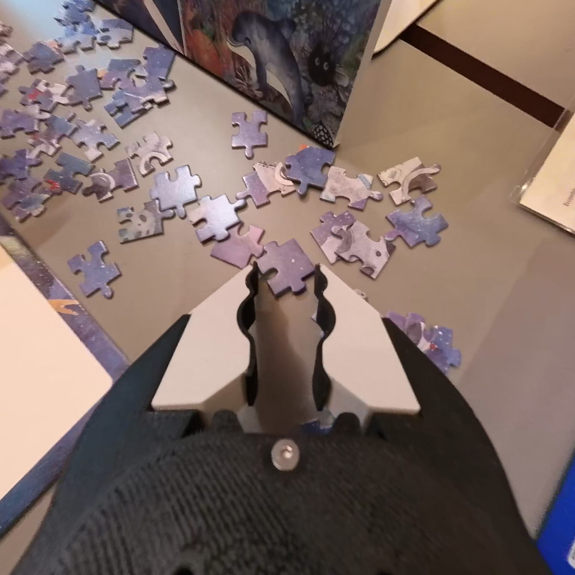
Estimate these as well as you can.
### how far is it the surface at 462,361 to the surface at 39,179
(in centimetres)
~32.3 centimetres

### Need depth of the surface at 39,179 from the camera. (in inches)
~7.4 inches

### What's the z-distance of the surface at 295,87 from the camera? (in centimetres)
~16.2 centimetres

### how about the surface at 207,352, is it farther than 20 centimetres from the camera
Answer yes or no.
no

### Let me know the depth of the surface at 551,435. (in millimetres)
~130 millimetres

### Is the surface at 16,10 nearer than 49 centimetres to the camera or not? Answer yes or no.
yes

